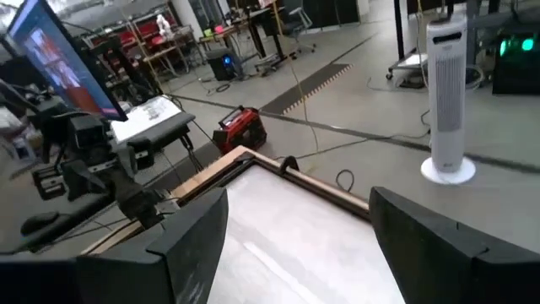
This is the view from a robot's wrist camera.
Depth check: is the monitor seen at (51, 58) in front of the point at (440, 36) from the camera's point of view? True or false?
True.
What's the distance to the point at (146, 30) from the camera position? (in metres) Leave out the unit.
5.129
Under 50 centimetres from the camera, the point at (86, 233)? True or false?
False.
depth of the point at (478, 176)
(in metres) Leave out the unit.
1.753
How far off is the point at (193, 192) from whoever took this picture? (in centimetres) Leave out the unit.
93.9
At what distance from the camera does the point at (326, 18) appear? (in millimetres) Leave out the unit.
5851
